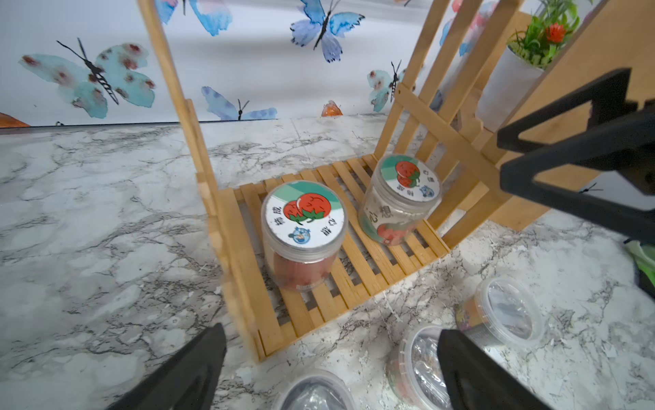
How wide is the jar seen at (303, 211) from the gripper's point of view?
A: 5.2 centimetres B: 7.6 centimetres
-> B
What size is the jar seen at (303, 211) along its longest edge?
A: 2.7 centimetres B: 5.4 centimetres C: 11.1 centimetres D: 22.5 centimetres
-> C
